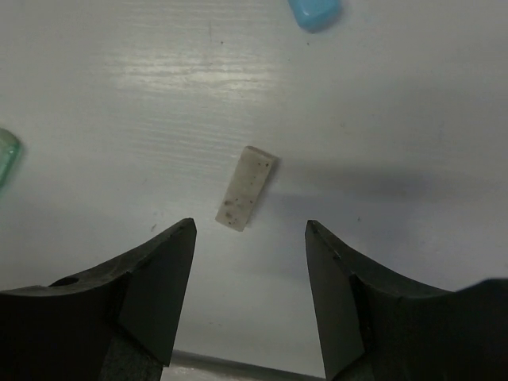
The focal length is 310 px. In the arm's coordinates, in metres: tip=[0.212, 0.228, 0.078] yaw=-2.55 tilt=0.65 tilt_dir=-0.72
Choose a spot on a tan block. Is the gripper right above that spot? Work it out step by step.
Tan block: at (247, 188)
Spot straight below the gripper: (270, 195)
Offset right in the image ≈ -0.015 m
Offset up in the image ≈ 0.005 m
Image right, in the arm's axes = (cos(yaw), sin(yaw)) = (cos(-2.55), sin(-2.55)) = (-0.830, -0.558)
Image up, in the arm's axes = (-sin(yaw), cos(yaw)) = (0.558, -0.830)
Move = offset right × image right + offset up × image up = -0.015 × (-0.830, -0.558) + 0.005 × (0.558, -0.830) = (0.015, 0.004) m
New position = tip + move = (0.212, 0.228) + (0.015, 0.004) = (0.227, 0.232) m
Distance to move = √(0.015² + 0.004²) = 0.016 m
Lined up (within 0.02 m)? 0.016 < 0.02, so yes
